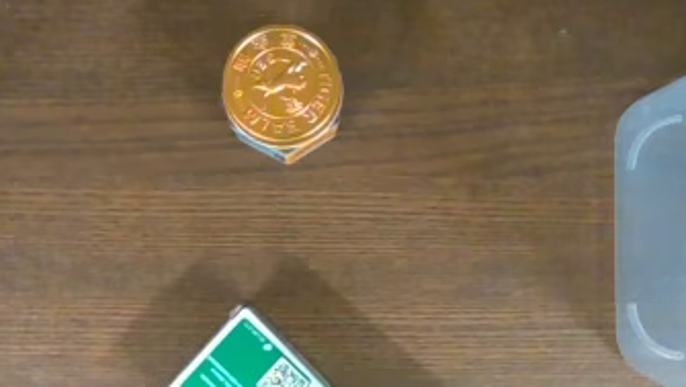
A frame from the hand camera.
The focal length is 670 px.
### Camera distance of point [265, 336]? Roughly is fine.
The depth is 9 inches.

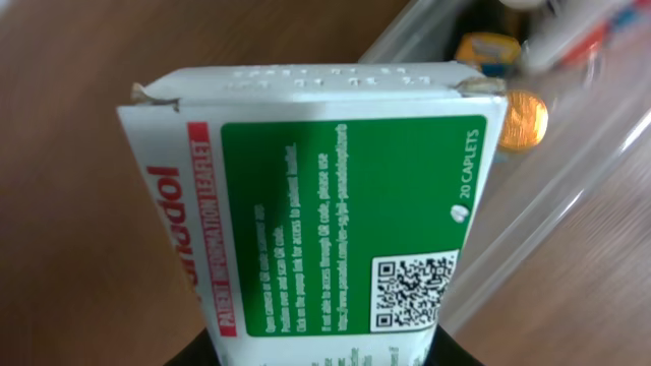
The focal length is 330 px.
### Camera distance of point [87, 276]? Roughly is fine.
The depth is 12 inches.

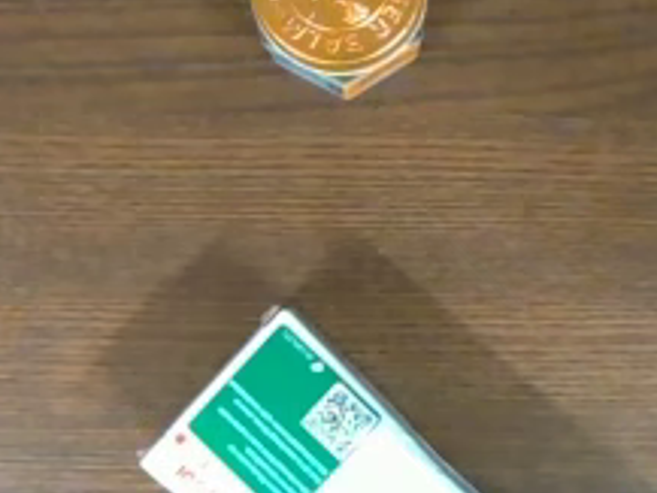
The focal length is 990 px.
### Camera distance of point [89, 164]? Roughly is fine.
The depth is 11 inches.

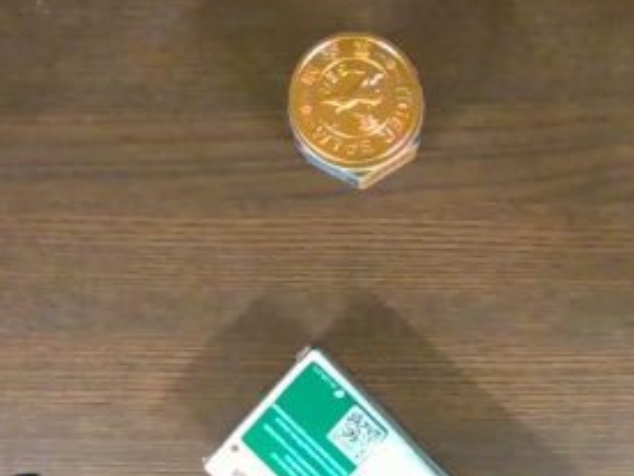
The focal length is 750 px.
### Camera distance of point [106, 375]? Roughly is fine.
The depth is 11 inches.

